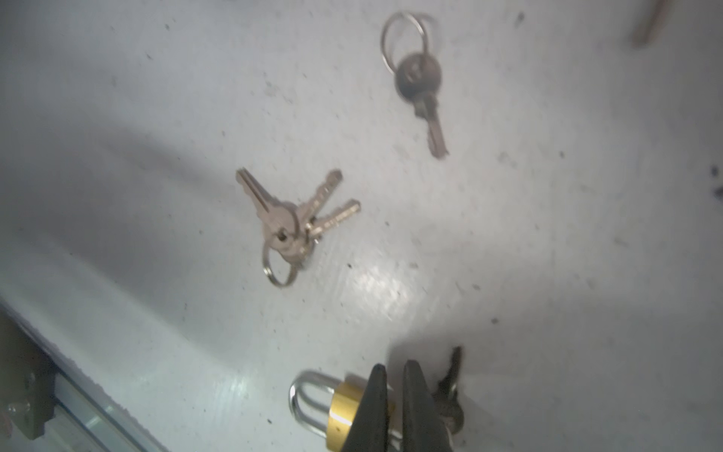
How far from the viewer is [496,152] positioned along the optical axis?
77mm

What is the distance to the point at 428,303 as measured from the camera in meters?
0.09

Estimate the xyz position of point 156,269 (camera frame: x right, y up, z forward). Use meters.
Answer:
(-0.126, -0.015, 0.136)

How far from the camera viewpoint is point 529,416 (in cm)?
8.4

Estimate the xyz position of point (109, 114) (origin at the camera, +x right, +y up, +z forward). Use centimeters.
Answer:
(-14.6, 6.1, 13.1)

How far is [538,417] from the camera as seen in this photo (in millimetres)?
83

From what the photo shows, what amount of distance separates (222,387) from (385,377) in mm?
103

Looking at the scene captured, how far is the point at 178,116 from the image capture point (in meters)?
0.12

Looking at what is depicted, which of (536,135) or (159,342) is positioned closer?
(536,135)

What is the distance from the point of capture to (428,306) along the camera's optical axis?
3.54 inches

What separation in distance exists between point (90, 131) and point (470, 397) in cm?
22.5

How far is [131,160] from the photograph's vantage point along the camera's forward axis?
5.13 inches

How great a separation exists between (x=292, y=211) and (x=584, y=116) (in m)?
0.10

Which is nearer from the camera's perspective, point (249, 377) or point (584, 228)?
point (584, 228)

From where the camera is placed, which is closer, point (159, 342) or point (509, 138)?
point (509, 138)

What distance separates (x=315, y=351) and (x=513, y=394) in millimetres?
77

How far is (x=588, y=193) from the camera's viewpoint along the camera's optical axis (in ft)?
0.23
